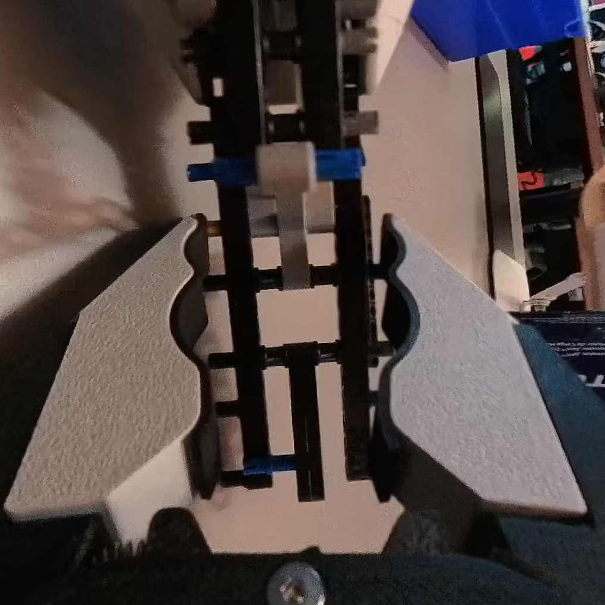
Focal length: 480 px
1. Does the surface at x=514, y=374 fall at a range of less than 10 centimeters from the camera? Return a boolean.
true
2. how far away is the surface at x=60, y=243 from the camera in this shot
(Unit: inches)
4.6 inches
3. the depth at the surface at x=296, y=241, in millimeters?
123 millimeters
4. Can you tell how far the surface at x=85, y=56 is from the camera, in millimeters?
124 millimeters
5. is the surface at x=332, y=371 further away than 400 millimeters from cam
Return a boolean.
false
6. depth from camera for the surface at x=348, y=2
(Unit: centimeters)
8.8 centimeters
